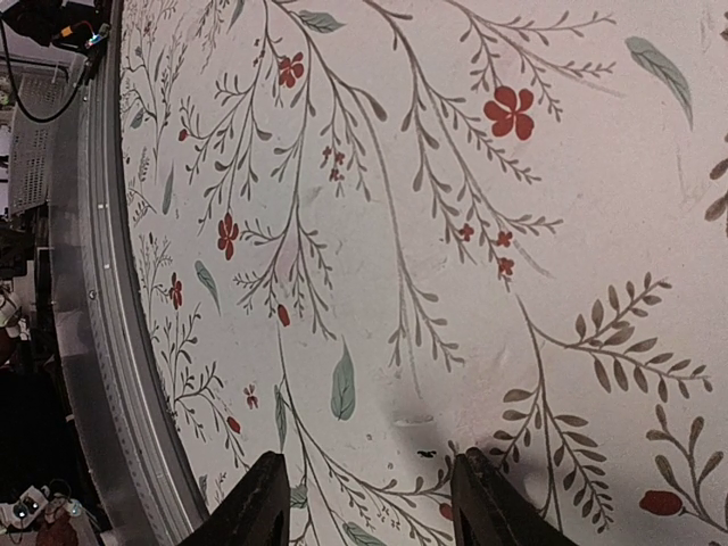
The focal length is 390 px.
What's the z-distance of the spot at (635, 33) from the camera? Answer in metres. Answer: 0.063
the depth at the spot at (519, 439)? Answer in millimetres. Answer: 85
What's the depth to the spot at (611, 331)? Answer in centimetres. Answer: 7.2
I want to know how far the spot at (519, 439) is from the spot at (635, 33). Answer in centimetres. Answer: 10.2
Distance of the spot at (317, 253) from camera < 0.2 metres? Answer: yes
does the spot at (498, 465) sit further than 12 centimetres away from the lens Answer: no
